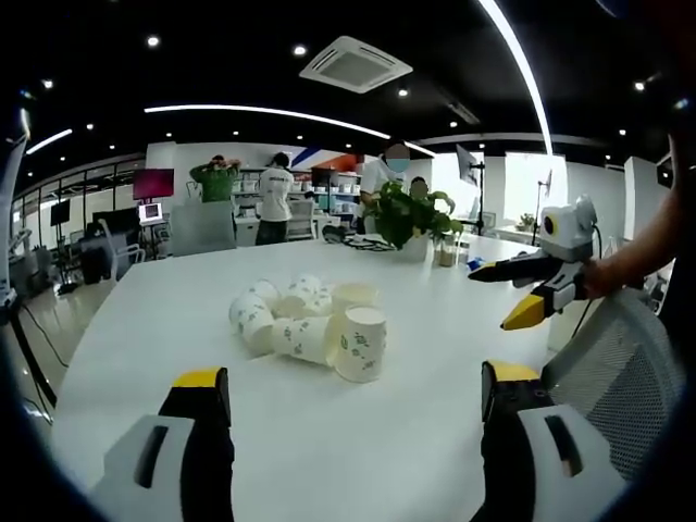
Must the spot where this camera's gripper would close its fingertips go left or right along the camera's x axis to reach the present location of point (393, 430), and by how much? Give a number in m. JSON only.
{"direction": "right", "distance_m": 0.044}

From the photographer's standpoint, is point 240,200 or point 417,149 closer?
point 240,200

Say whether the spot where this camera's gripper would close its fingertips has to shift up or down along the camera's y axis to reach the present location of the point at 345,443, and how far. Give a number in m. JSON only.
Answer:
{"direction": "down", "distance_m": 0.130}

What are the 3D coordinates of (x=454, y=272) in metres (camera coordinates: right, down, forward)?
(0.350, 0.042, 0.747)

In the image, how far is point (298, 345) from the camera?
0.926 ft

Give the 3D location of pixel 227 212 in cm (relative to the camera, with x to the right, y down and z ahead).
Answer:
(-87.1, -33.1, 139.9)

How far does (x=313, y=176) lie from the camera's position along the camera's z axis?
416.4cm

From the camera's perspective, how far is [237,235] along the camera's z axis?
8.437ft

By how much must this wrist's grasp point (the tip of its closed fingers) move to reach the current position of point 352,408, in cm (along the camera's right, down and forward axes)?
(0.2, 11.8, 9.9)

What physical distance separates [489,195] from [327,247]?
5550 mm

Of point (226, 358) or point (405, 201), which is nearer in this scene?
point (226, 358)

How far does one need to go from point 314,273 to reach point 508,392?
2.173 feet

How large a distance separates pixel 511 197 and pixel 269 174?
533.4cm

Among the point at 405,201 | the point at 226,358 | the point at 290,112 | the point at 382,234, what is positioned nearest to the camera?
the point at 226,358

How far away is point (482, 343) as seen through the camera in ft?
1.112

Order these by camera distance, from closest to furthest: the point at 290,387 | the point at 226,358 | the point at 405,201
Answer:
the point at 290,387 → the point at 226,358 → the point at 405,201

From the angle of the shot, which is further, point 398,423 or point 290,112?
point 290,112

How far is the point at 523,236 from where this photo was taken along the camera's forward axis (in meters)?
2.774

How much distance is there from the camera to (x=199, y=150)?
151.04 inches

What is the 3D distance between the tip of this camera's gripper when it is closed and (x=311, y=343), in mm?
171

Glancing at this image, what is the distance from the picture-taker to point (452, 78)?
7.818ft

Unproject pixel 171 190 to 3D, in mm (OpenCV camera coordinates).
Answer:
(-2285, -871, 2107)

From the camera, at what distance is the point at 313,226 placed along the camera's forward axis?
330.7 centimetres

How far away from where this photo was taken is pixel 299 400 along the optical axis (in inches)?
9.00

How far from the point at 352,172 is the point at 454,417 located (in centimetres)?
653.7

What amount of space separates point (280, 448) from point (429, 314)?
0.381m

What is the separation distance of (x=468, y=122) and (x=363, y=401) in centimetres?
540.4
